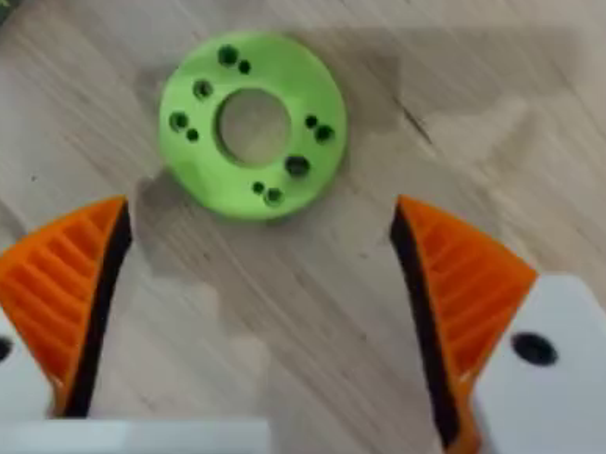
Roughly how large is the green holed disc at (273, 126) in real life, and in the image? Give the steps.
True size ≈ 8.7 cm
Opposite edges: (160, 126), (346, 126)
Size in the image = 346 − 160 = 186 px
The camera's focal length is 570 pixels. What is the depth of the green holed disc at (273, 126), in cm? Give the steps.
Depth = focal length × true size / size in the image = 570 × 8.7 / 186 = 26.7 cm
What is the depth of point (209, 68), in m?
0.264
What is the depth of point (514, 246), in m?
0.294
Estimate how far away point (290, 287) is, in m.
0.304
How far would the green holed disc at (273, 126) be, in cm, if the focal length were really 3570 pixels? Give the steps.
Depth = focal length × true size / size in the image = 3570 × 8.7 / 186 = 167.0 cm
